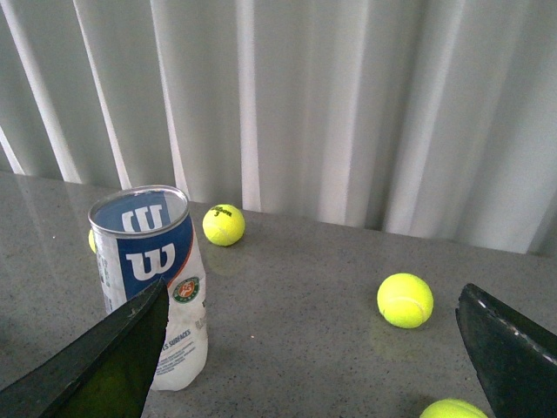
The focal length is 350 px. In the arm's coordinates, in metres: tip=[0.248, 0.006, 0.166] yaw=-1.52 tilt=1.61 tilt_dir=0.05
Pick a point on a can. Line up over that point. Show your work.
Can: pixel (130, 257)
Going straight down, the gripper lands: below the picture
Error right in the picture ≈ -0.116 m
Error up in the picture ≈ 0.126 m
Picture right, in the arm's axes = (cos(yaw), sin(yaw)) = (cos(-1.52), sin(-1.52)) = (0.051, -0.999)
Picture up, in the arm's axes = (-sin(yaw), cos(yaw)) = (0.999, 0.051)
Move = error right * picture right + error up * picture up = -0.116 * (0.051, -0.999) + 0.126 * (0.999, 0.051) = (0.120, 0.122) m
Goal = tip + move = (0.248, 0.006) + (0.120, 0.122) = (0.368, 0.128) m
Length of the move = sqrt(0.120^2 + 0.122^2) = 0.171 m
Lined up already (within 0.02 m)? 0.171 >= 0.02, so no
